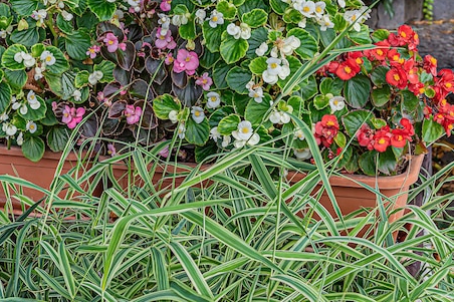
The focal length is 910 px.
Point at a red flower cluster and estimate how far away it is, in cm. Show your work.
Pixel: (386, 136)
Opposite edges: (358, 140), (414, 131)
Size in pixels = √((414 - 358)² + (140 - 131)²) = 57 px
Actual size ≈ 7.7 cm
Depth = focal length · actual size / size in pixels = 910 · 7.7 / 57 = 122.9 cm
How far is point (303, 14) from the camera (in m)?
1.266
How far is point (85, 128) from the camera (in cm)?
133.4
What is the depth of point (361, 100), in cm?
126.3
